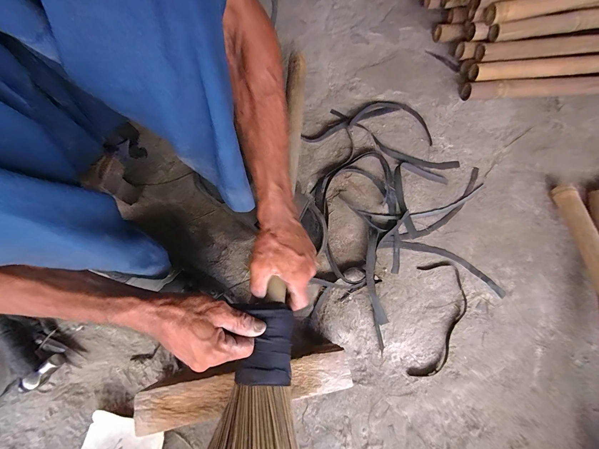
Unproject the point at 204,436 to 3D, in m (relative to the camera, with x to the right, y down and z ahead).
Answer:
(-0.152, 0.338, 0.426)

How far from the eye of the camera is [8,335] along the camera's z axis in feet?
1.425

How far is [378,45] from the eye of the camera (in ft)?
2.309

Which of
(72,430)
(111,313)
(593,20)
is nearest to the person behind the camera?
(111,313)

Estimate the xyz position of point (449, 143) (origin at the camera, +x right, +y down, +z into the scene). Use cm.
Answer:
(34.4, -18.6, 61.1)

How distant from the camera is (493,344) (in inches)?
19.36

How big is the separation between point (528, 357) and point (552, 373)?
1.78 inches

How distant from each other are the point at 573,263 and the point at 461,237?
0.233 m

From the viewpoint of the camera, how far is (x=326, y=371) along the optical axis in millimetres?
391

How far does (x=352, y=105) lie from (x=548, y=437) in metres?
0.728

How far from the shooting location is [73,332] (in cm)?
46.5

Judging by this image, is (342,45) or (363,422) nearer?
(363,422)

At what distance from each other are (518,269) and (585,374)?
0.678ft

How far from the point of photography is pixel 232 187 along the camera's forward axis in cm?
31.2

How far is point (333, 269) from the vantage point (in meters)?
0.498

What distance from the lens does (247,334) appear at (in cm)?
32.5

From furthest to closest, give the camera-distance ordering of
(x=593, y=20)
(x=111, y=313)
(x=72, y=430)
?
(x=593, y=20) → (x=72, y=430) → (x=111, y=313)

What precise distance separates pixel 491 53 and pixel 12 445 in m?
1.178

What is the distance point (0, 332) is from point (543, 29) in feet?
3.982

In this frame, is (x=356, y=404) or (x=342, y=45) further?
(x=342, y=45)

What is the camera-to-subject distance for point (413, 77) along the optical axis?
2.187 feet

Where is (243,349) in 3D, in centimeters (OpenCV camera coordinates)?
(-6.6, 14.8, 31.7)

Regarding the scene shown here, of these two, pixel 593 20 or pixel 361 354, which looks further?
pixel 593 20
